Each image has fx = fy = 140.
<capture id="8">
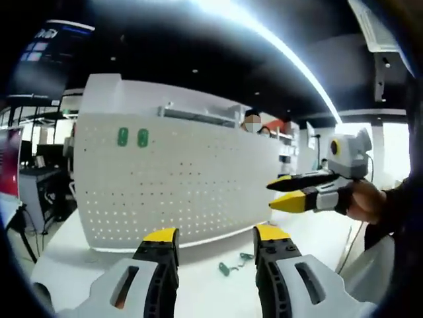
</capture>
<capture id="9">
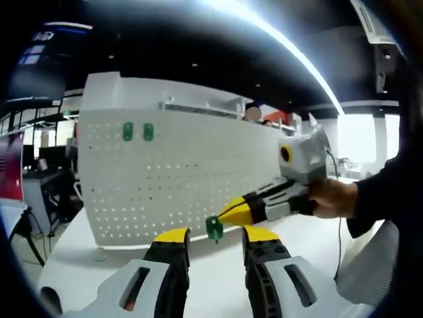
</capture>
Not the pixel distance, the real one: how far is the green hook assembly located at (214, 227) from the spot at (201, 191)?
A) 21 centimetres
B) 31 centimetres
A
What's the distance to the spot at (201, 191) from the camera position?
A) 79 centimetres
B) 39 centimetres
B
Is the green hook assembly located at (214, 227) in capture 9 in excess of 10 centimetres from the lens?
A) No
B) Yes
B
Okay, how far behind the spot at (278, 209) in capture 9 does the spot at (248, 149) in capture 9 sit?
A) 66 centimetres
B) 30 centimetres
B
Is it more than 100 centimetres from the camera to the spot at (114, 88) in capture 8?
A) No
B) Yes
B
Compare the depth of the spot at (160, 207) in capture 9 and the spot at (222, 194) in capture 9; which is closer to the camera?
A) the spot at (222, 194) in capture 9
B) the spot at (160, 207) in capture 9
B
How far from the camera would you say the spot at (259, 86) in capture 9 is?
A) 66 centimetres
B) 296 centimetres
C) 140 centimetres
B
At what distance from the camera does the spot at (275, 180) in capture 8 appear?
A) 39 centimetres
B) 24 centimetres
B
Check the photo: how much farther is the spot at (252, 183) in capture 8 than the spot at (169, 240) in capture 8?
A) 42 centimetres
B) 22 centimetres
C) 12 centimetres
A
